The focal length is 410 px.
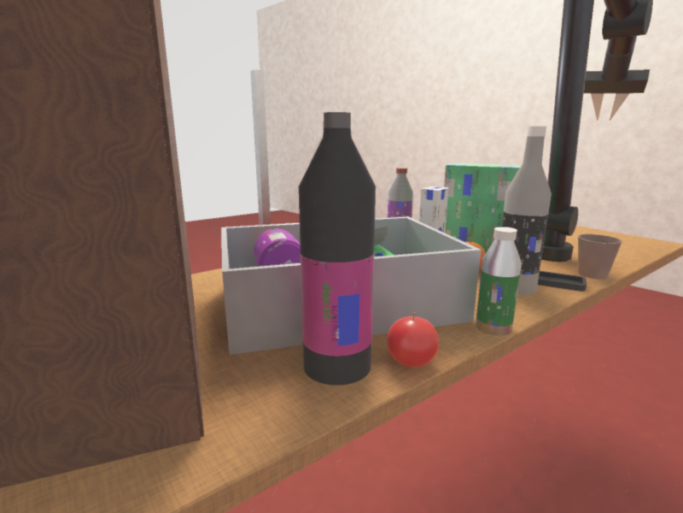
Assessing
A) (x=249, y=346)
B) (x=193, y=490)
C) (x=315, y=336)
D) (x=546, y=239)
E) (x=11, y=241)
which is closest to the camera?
(x=11, y=241)

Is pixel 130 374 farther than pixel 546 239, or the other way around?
pixel 546 239

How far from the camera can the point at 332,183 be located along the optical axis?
0.424 meters

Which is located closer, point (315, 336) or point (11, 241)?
point (11, 241)

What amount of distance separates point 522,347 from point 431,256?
1.719 metres

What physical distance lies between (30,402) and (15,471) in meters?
0.068

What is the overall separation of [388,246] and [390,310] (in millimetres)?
271

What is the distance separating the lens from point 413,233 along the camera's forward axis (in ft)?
2.703

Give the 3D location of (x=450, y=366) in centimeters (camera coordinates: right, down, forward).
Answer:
(14.2, 14.3, 53.0)

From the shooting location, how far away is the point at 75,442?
360 mm

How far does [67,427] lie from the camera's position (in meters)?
0.353

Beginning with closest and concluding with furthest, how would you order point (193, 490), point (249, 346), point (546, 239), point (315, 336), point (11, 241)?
point (11, 241) → point (193, 490) → point (315, 336) → point (249, 346) → point (546, 239)

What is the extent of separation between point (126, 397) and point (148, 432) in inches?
1.72

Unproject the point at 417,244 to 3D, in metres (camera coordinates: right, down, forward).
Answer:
(0.152, -0.023, 0.809)

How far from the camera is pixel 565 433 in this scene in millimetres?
1476

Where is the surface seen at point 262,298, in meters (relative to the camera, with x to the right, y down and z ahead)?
(-0.106, 0.057, 0.546)

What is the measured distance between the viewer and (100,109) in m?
0.299

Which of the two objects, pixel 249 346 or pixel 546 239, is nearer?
pixel 249 346

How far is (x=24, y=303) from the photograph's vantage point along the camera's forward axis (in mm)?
316

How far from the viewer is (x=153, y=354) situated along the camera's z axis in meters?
0.362

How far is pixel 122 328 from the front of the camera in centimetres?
34.7

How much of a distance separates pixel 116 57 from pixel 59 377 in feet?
0.850

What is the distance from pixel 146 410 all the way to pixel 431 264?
1.343 ft
